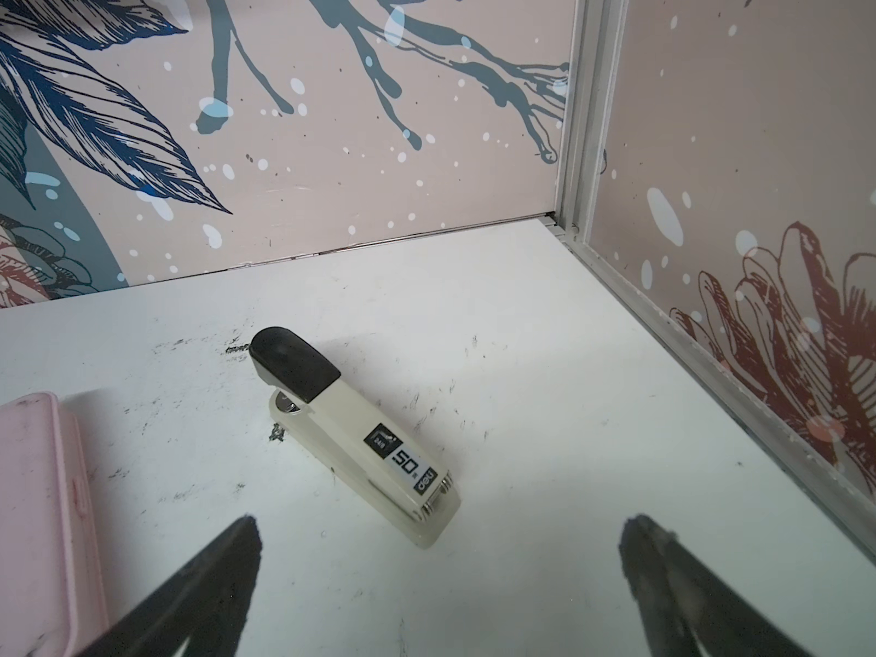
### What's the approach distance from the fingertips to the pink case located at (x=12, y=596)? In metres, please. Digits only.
0.031

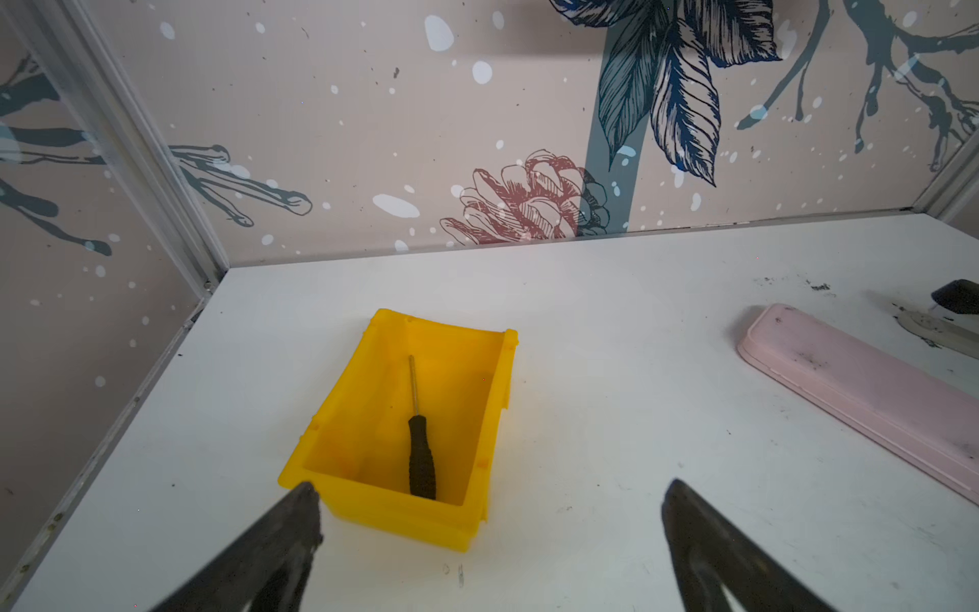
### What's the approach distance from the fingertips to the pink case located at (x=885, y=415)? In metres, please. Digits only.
0.148

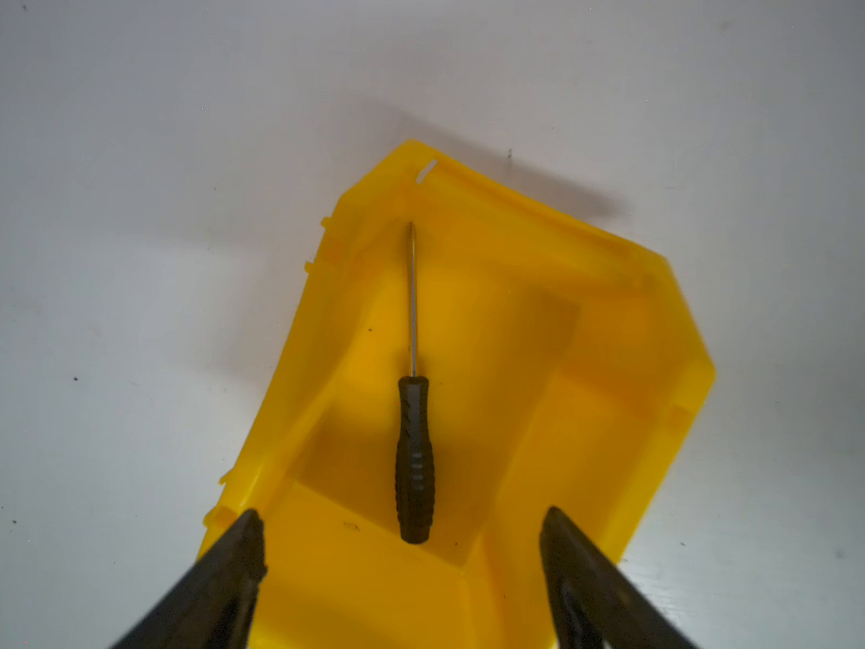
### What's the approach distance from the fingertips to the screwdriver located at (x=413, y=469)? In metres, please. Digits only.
0.060

